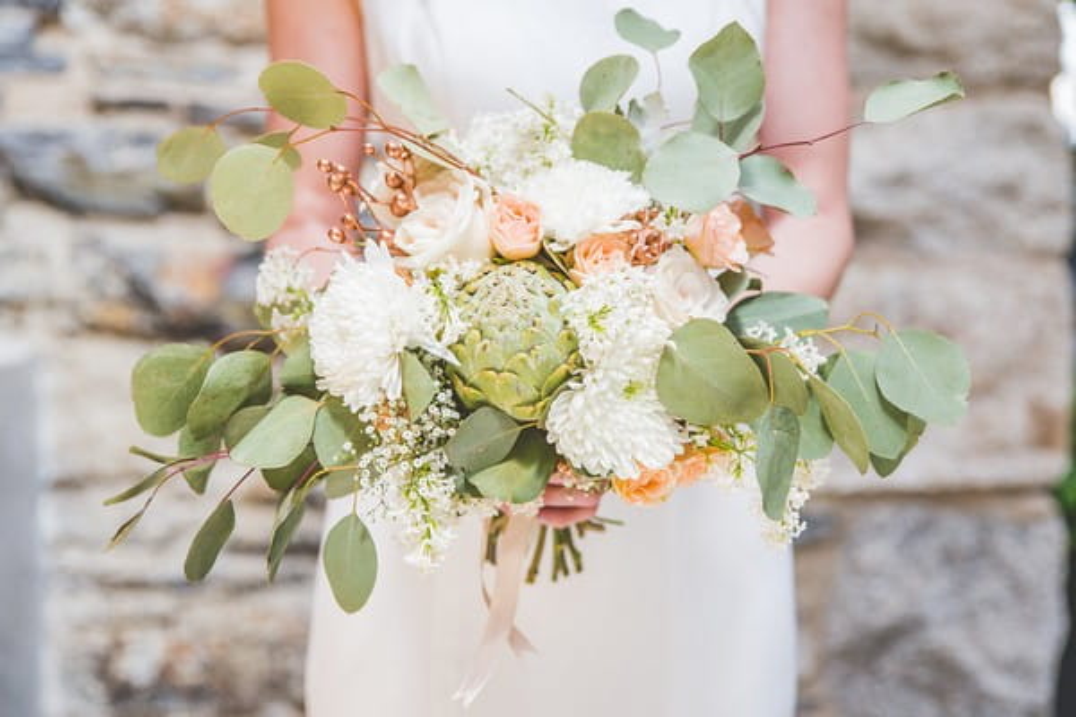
Q1. dist the bridal bouquet at (533,319) to the spot at (334,36) in mm? Reply in plain English.
A1. As the crow flies, the bridal bouquet at (533,319) to the spot at (334,36) is 445 mm.

Q2. Looking at this photo, what's the depth of the eucalyptus leaf at (711,377) in mm? Reply in plain English.
A2. The eucalyptus leaf at (711,377) is at a depth of 1038 mm.

Q3. Range to the green leaf at (777,459) in mm? Reply in plain English.
A3. The distance between the lens and the green leaf at (777,459) is 1071 mm.

Q4. Determine whether the peach ribbon is positioned at a distance of less than 2000 mm from the camera. Yes or no?
A4. Yes.

Q5. What's the depth of the white chrysanthemum at (370,328) in this frame in mm? Reply in plain English.
A5. Relative to the camera, the white chrysanthemum at (370,328) sits at a depth of 1045 mm.

Q6. Distance from camera: which is greater, the bridal bouquet or the spot at (334,36)? Reply in plain English.
A6. Between the bridal bouquet and the spot at (334,36), the one lying at greater depth is the spot at (334,36).

Q7. The artichoke at (513,341) from the white chrysanthemum at (370,328), distance in mm? Reply in plain English.
A7. Measured point to point, the artichoke at (513,341) and the white chrysanthemum at (370,328) are 86 mm apart.

